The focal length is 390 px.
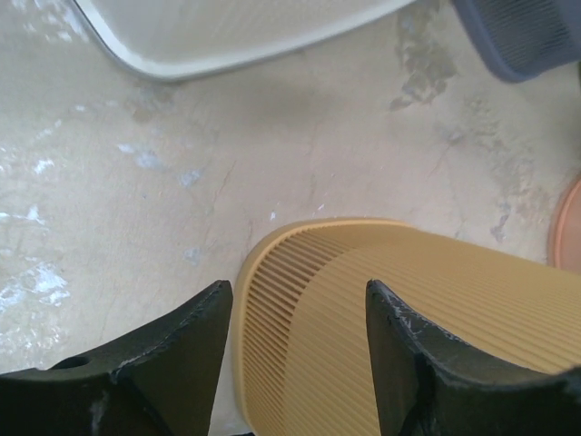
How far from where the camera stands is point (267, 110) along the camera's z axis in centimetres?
37.8

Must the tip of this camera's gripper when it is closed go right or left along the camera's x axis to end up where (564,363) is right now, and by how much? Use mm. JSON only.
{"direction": "right", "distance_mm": 115}

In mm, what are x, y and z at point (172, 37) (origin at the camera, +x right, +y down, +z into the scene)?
(-87, -134, 297)

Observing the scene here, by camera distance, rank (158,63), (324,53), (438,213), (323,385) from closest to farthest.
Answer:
(323,385), (158,63), (324,53), (438,213)

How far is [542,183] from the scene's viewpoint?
564 millimetres

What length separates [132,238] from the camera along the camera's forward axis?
0.34 m

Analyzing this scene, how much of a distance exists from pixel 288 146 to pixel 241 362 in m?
0.21

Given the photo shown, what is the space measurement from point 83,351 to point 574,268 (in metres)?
0.63

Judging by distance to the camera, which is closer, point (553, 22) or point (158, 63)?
point (158, 63)

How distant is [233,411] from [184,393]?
13.32 inches

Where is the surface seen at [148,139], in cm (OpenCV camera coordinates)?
(-11.9, -6.6, 33.9)

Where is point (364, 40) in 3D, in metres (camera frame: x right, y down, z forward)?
(0.080, -0.190, 0.414)

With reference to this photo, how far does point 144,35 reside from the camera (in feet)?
0.98

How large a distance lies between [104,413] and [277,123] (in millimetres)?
346

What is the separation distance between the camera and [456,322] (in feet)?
0.65

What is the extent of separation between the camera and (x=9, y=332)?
1.024 ft

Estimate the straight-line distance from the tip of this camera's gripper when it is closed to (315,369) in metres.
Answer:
0.14

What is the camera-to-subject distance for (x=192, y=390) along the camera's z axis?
0.10 metres

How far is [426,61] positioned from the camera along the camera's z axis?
450 millimetres

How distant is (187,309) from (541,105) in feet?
2.03

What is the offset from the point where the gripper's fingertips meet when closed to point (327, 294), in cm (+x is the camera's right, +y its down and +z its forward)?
(2.2, 2.9, 12.9)

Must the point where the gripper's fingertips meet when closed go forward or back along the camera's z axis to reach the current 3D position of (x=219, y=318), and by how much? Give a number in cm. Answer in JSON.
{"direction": "back", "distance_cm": 2.2}

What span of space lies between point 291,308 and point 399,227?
0.566ft

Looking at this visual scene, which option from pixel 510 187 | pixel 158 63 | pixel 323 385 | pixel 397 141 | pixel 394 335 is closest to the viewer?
pixel 394 335

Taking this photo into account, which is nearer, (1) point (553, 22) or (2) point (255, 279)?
(2) point (255, 279)

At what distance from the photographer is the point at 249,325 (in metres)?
0.36

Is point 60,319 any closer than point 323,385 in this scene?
No
